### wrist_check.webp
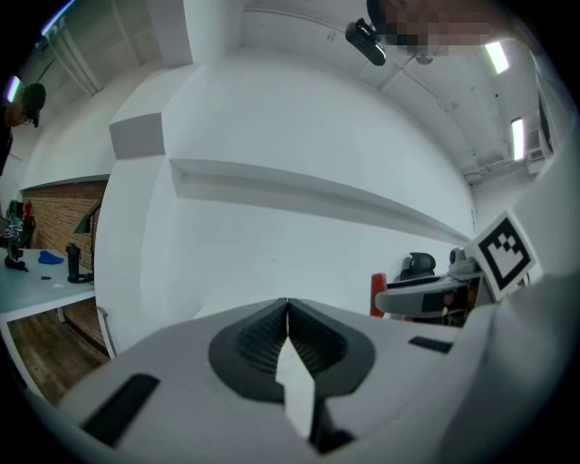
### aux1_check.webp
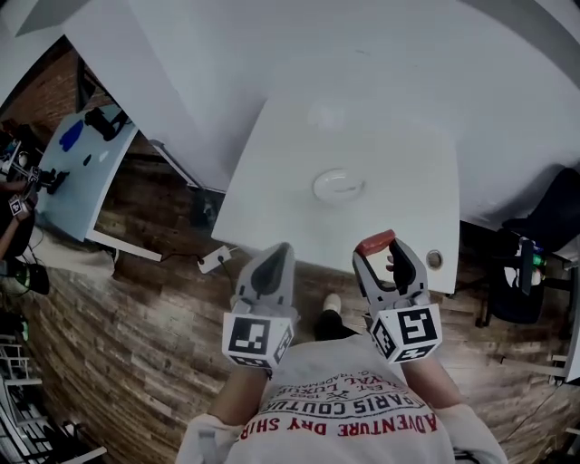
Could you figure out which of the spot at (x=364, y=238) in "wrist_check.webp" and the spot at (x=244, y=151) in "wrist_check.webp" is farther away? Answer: spot at (x=364, y=238) in "wrist_check.webp"
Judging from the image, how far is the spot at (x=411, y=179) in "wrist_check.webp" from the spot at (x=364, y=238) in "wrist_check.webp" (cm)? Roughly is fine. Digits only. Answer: 70
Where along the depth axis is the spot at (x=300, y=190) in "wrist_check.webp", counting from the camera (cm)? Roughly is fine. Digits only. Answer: 80
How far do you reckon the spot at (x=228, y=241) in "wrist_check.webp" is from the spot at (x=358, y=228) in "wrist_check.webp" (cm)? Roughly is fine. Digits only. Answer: 81
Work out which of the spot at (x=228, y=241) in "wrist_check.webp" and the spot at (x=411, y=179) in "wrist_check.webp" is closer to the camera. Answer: spot at (x=228, y=241) in "wrist_check.webp"
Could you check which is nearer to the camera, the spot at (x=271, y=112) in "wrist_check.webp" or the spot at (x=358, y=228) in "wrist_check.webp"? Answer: spot at (x=271, y=112) in "wrist_check.webp"
